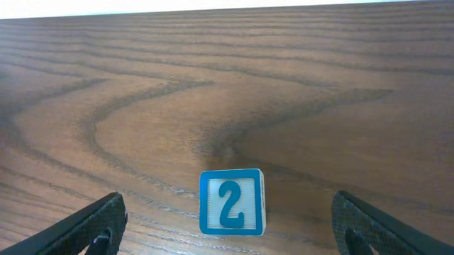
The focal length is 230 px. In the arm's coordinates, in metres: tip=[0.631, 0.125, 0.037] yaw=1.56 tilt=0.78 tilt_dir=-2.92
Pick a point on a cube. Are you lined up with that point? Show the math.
Cube: pixel (232, 188)
Where the gripper would land if lowered vertically: (230, 210)
Offset right in the picture ≈ 0.001 m
Offset up in the picture ≈ 0.010 m
Picture right, in the arm's axes = (cos(yaw), sin(yaw)) = (cos(1.56), sin(1.56)) = (0.011, 1.000)
Picture up, in the arm's axes = (-sin(yaw), cos(yaw)) = (-1.000, 0.011)
Move = offset right × picture right + offset up × picture up = 0.001 × (0.011, 1.000) + 0.010 × (-1.000, 0.011) = (-0.010, 0.001) m
New position = tip + move = (0.631, 0.125) + (-0.010, 0.001) = (0.621, 0.126) m
Length of the move = √((-0.010)² + 0.001²) = 0.010 m
Lined up (within 0.02 m)? 0.010 < 0.02, so yes
